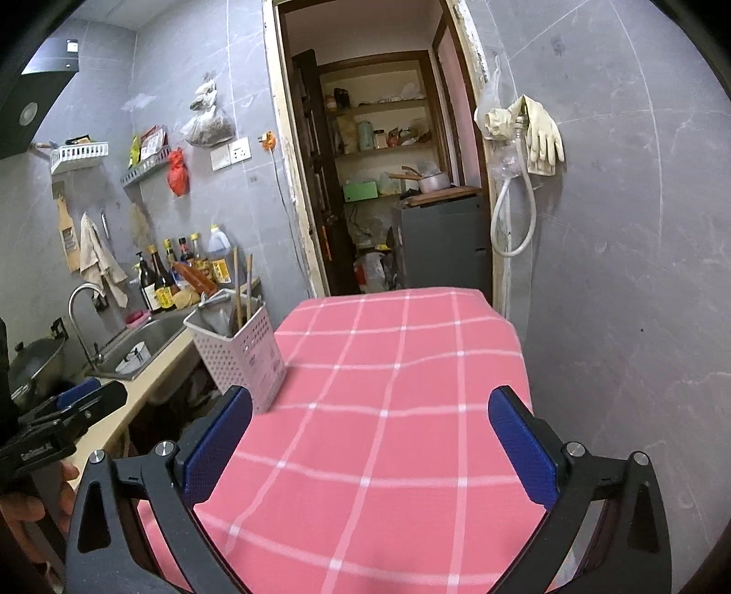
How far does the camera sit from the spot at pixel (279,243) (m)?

Maybe 1.004 m.

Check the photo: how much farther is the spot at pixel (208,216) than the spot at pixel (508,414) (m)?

Something like 0.867 m.

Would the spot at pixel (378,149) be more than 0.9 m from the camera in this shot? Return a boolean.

true

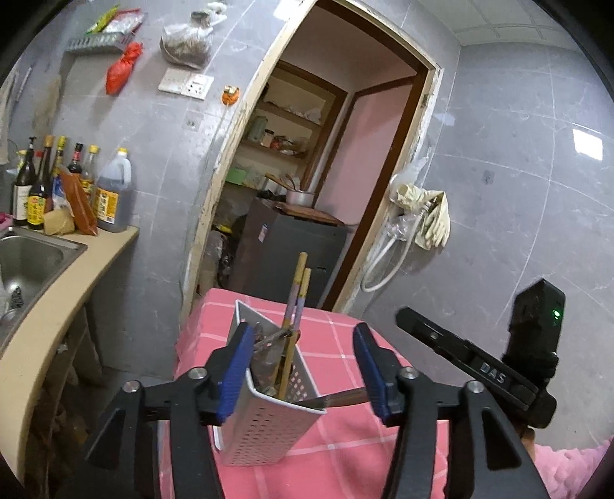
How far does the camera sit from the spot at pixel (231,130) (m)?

Maybe 0.652 m.

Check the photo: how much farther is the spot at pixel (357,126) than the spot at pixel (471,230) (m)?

Something like 0.892 m.

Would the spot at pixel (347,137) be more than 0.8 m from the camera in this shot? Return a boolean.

true

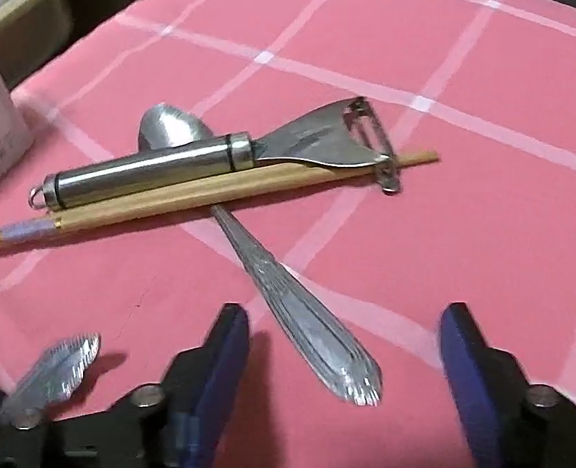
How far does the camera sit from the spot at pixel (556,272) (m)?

Maybe 0.122 m.

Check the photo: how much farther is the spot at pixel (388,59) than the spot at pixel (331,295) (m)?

Something like 0.070 m.

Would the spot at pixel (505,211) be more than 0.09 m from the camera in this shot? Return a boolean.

true

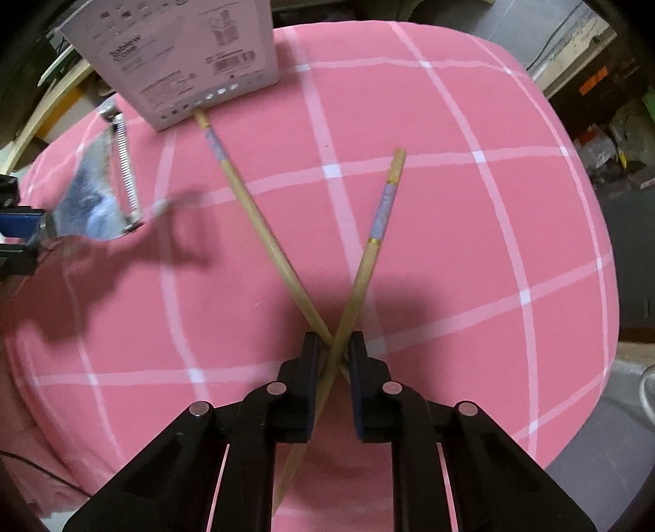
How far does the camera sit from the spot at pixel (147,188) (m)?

Maybe 0.148 m.

